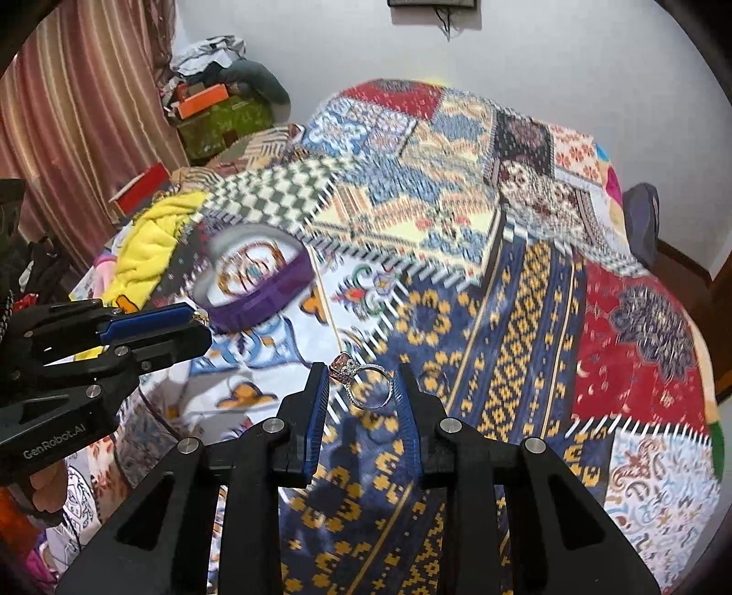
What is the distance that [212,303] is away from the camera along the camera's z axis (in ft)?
0.66

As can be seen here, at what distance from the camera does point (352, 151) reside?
19.60 inches

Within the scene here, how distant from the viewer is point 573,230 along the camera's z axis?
33.2cm

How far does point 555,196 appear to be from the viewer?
0.40 meters

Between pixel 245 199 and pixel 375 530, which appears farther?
pixel 245 199

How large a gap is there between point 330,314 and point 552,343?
0.17m

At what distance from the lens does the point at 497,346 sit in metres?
0.18

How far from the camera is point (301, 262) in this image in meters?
0.21

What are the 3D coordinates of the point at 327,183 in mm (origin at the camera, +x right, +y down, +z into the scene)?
(-31, -126, 281)

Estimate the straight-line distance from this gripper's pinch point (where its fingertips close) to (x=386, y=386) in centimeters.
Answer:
5.3

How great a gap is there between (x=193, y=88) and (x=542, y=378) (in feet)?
5.80

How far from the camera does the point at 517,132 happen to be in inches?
18.21

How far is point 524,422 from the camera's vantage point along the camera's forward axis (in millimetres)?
150

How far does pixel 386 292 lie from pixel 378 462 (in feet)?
0.42

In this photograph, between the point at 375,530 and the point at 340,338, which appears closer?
the point at 375,530

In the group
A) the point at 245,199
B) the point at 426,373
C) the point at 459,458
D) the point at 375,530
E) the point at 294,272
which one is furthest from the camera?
the point at 245,199

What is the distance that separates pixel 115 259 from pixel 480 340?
0.80 meters

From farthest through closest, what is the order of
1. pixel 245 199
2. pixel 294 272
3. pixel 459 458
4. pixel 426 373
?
1. pixel 245 199
2. pixel 294 272
3. pixel 426 373
4. pixel 459 458

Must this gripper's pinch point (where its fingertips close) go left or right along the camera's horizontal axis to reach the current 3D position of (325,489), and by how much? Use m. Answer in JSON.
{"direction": "left", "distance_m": 0.019}

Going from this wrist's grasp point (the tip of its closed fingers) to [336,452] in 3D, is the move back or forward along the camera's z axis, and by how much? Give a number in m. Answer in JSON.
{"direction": "forward", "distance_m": 0.022}

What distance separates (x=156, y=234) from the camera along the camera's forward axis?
419 mm

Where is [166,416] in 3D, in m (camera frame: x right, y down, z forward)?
(-0.139, 0.083, 0.160)

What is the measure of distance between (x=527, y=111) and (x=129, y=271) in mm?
1555

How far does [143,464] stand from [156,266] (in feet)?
1.20

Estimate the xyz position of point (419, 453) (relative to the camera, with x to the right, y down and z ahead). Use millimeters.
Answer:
(18, 43, 71)

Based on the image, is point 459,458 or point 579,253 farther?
point 579,253

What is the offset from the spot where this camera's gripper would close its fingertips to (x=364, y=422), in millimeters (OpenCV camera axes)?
(4, 37, 34)
